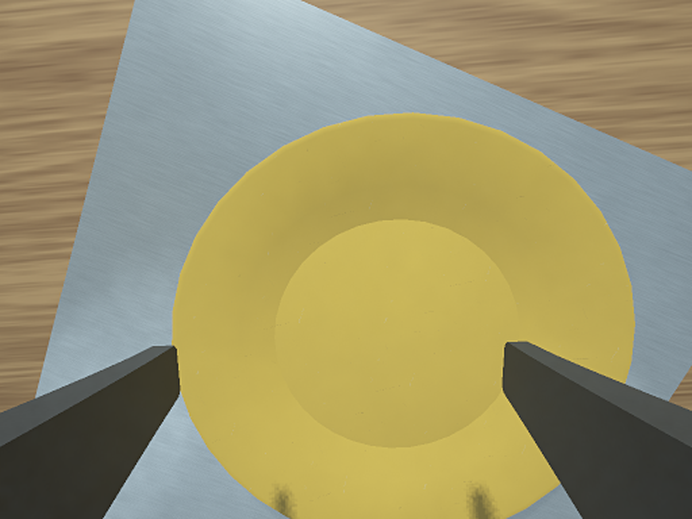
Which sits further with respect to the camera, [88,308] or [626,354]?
[88,308]

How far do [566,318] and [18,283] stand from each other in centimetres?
33.3

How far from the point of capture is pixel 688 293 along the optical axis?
230mm

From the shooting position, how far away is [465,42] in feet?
0.670

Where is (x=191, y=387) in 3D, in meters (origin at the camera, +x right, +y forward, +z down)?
(-0.091, 0.225, 0.075)

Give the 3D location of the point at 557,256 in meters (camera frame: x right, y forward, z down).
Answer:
(0.118, 0.213, -0.002)

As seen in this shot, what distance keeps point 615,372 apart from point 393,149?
178 millimetres

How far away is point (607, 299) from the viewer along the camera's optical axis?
21.1cm

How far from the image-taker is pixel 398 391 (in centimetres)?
24.3

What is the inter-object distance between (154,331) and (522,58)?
0.877 ft

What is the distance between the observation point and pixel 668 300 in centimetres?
23.1

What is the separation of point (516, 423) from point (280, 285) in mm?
171

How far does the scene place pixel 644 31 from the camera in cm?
20.2

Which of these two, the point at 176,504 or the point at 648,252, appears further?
the point at 176,504

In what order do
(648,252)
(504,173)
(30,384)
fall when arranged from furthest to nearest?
(30,384)
(648,252)
(504,173)

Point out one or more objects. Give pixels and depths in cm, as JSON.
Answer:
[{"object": "plate", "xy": [392, 318], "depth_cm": 23.3}]

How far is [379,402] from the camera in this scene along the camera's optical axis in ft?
0.802

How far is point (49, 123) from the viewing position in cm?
21.7
